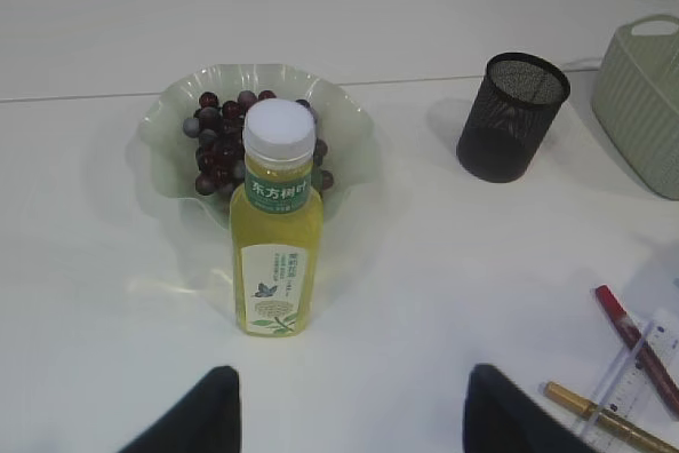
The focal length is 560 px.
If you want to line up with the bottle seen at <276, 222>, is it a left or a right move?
Left
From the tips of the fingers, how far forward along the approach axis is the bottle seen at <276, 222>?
23.3cm
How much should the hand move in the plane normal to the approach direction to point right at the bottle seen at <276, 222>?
4.5cm to the left, then 3.4cm down
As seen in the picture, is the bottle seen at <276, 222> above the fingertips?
Yes
